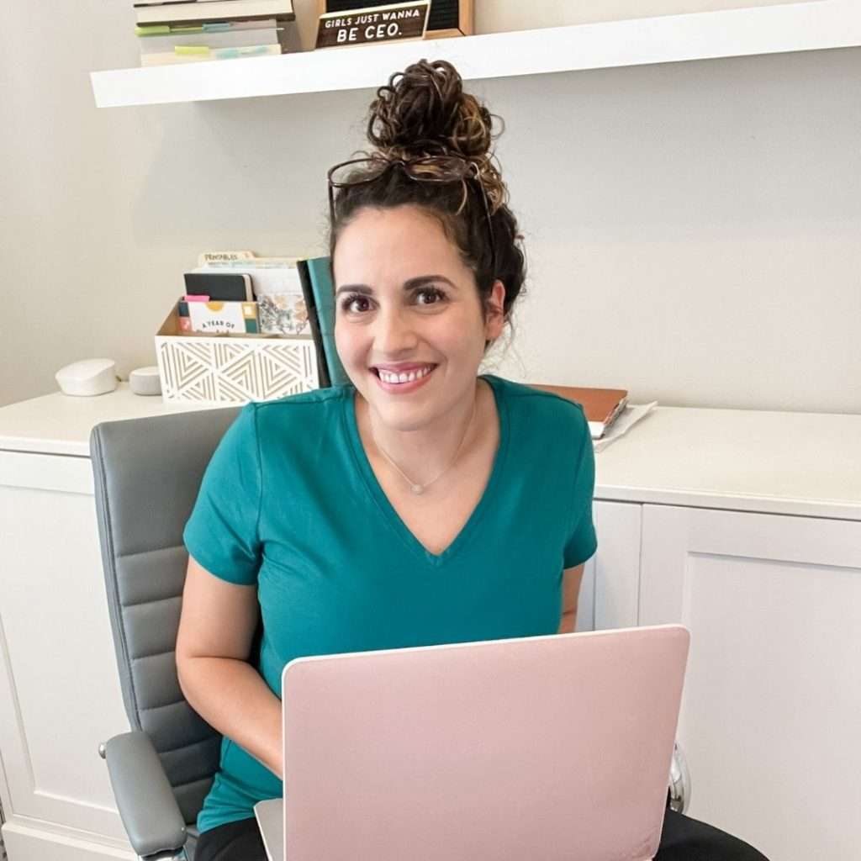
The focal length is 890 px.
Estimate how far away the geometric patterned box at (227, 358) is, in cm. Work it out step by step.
Edge pixels: (155, 354), (317, 362)
Actual size ≈ 30.9 cm
Size in pixels = √((317 - 155)² + (362 - 354)²) = 162 px
Distance = focal length · actual size / size in pixels = 890 · 30.9 / 162 = 169.8 cm
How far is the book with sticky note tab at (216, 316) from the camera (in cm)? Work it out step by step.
Edge pixels: (187, 315), (259, 320)
Actual size ≈ 14.2 cm
Size in pixels = √((259 - 187)² + (320 - 315)²) = 72 px
Distance = focal length · actual size / size in pixels = 890 · 14.2 / 72 = 175.5 cm
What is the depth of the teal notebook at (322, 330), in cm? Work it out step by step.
Edge pixels: (314, 257), (333, 386)
Actual size ≈ 20.8 cm
Size in pixels = √((333 - 314)² + (386 - 257)²) = 130 px
Distance = focal length · actual size / size in pixels = 890 · 20.8 / 130 = 142.4 cm
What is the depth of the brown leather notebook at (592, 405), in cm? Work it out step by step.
Edge pixels: (529, 385), (626, 391)
Actual size ≈ 16.9 cm
Size in pixels = √((626 - 529)² + (391 - 385)²) = 97 px
Distance = focal length · actual size / size in pixels = 890 · 16.9 / 97 = 155.1 cm
